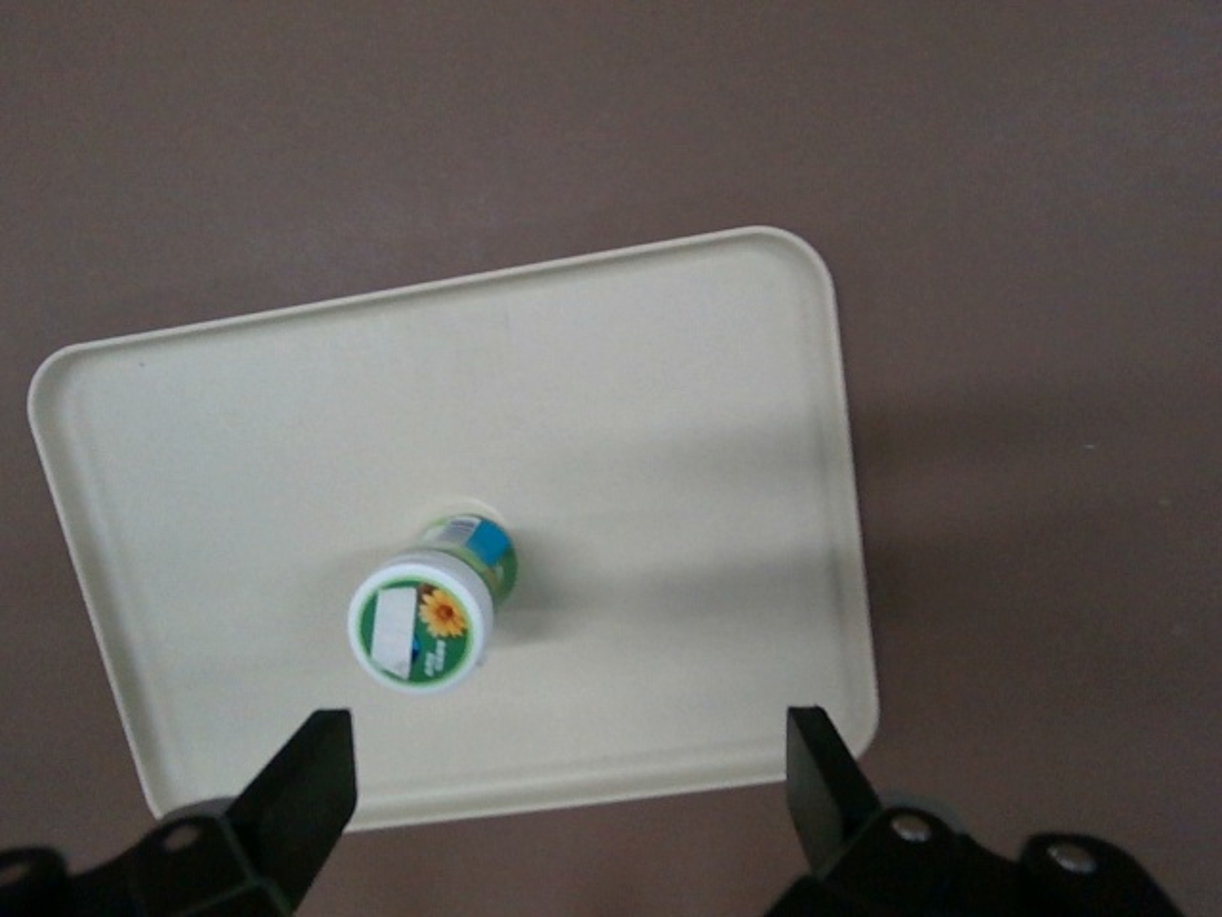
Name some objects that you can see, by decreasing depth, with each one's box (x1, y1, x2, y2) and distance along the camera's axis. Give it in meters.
- white tray: [31, 229, 876, 827]; 0.345 m
- white plastic bottle: [348, 514, 517, 693]; 0.259 m

